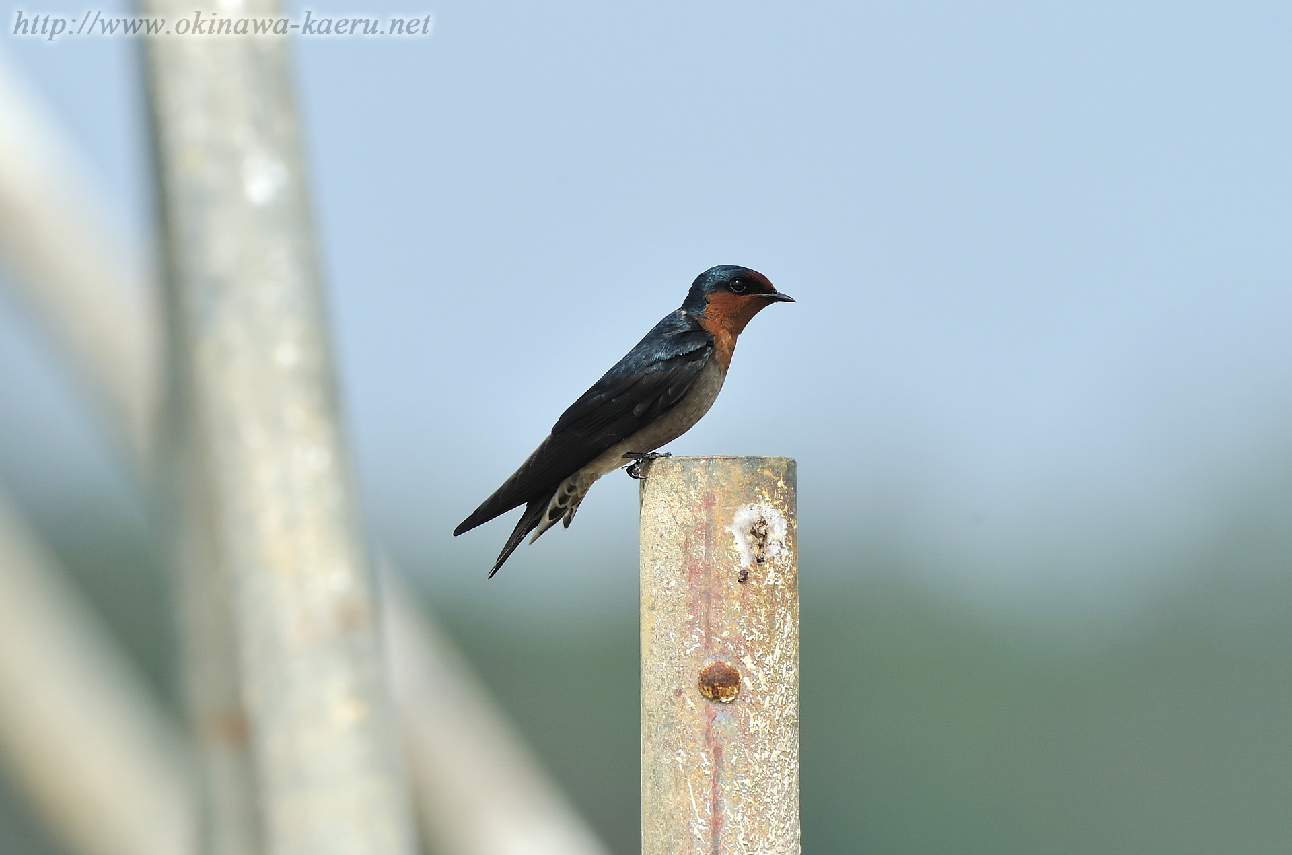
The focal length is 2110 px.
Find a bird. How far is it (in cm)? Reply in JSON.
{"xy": [632, 404], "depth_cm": 72.3}
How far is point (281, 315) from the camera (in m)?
0.334
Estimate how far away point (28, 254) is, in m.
0.326
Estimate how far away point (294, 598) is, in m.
0.331
